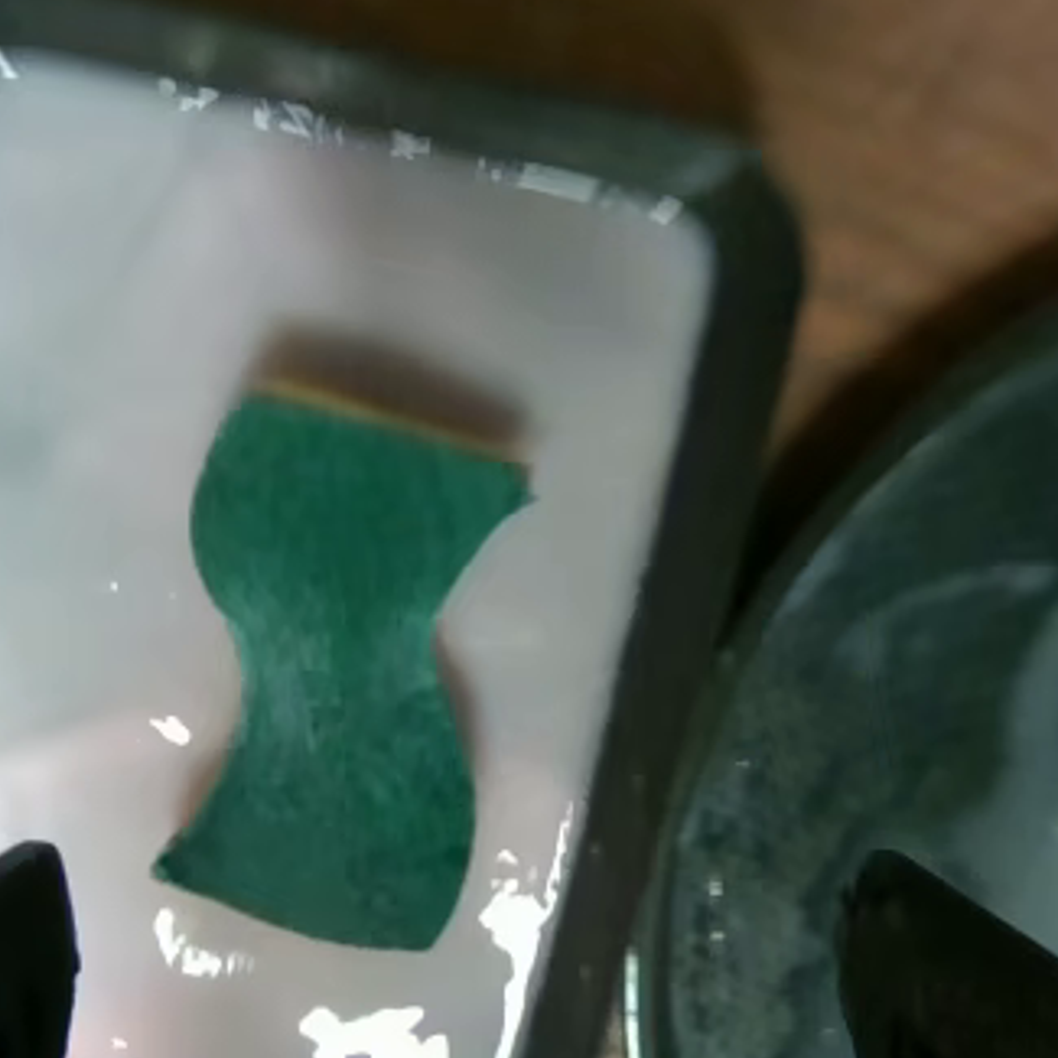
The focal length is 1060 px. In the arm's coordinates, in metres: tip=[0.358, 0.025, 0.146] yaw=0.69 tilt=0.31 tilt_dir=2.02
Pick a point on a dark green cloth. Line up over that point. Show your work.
Dark green cloth: at (343, 515)
Where the gripper would land: (407, 595)
Error right in the image ≈ -0.014 m
Error up in the image ≈ 0.016 m
Image right, in the arm's axes = (cos(yaw), sin(yaw)) = (cos(0.69), sin(0.69)) = (0.771, 0.637)
Image up, in the arm's axes = (-sin(yaw), cos(yaw)) = (-0.637, 0.771)
Move = error right × image right + error up × image up = -0.014 × (0.771, 0.637) + 0.016 × (-0.637, 0.771) = (-0.021, 0.003) m
Target = tip + move = (0.358, 0.025) + (-0.021, 0.003) = (0.337, 0.028) m
Distance to move = √((-0.021)² + 0.003²) = 0.021 m
Already lined up (within 0.02 m)? 0.021 ≥ 0.02, so no
